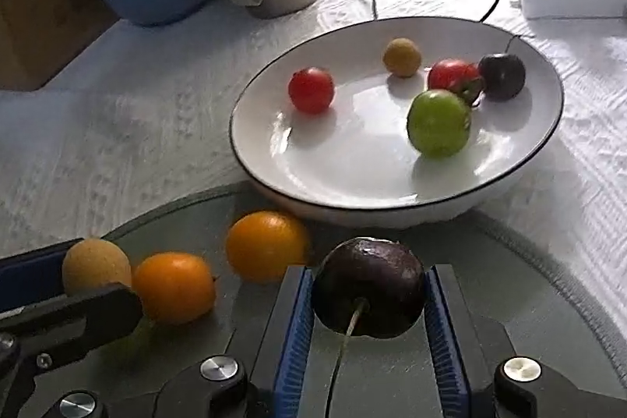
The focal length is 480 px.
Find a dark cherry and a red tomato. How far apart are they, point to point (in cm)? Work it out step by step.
Dark cherry: at (369, 287), depth ≈ 11.0 cm
Red tomato: at (310, 88), depth ≈ 27.7 cm
Difference in the image plane ≈ 7.7 cm
Depth difference = 27.7 − 11.0 = 16.7 cm
Distance = √(difference in the image plane² + depth difference²) = √(7.7² + 16.7²) = 18.4 cm
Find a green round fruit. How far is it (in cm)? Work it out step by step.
Pixel: (438, 122)
Edge pixels: (438, 90), (438, 160)
Size in pixels = 160 − 90 = 70 px
Actual size ≈ 3.4 cm
Distance = focal length × actual size ÷ size in pixels = 480 × 3.4 ÷ 70 = 23.3 cm
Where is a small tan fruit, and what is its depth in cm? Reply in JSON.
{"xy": [401, 54], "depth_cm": 29.4}
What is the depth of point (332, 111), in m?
0.29
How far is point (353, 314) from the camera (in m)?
0.11
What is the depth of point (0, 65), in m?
0.40
